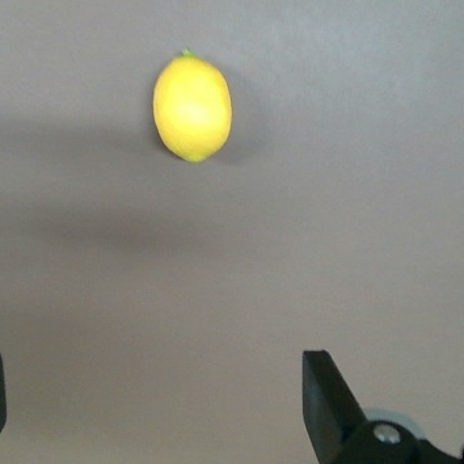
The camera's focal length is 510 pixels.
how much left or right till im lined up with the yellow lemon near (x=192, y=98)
I'd say 0.6 inches to the right.
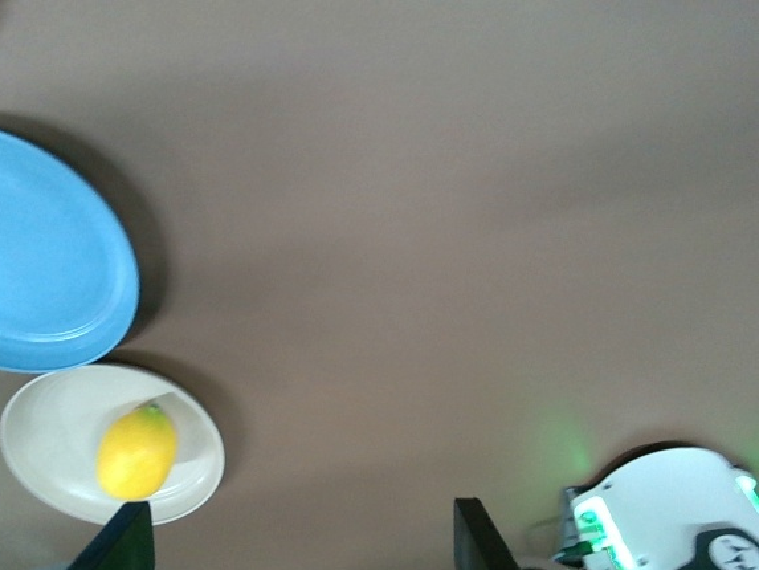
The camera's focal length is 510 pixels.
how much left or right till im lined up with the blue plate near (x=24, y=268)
I'd say 8.7 inches to the left.
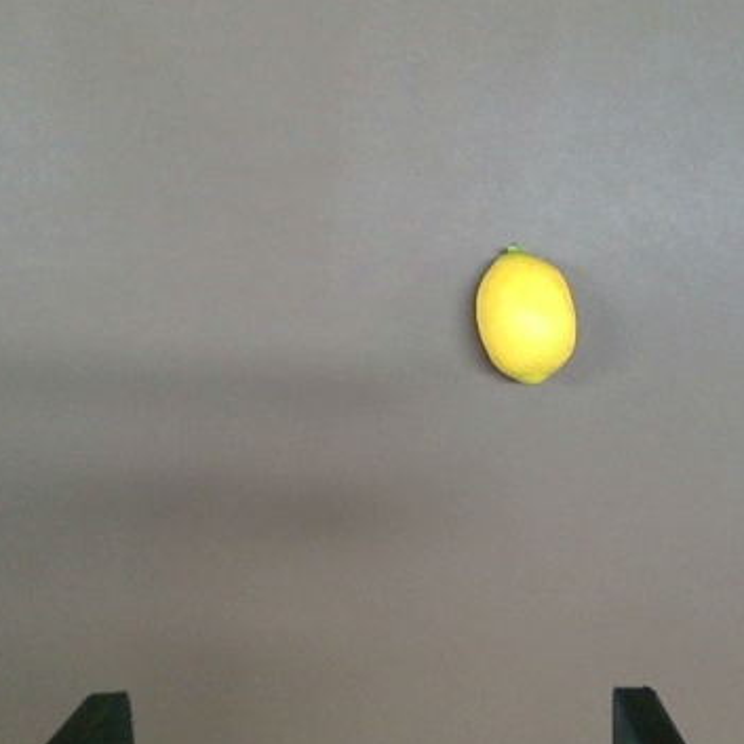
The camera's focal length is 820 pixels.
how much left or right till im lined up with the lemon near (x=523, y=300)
I'd say 3.0 inches to the right.
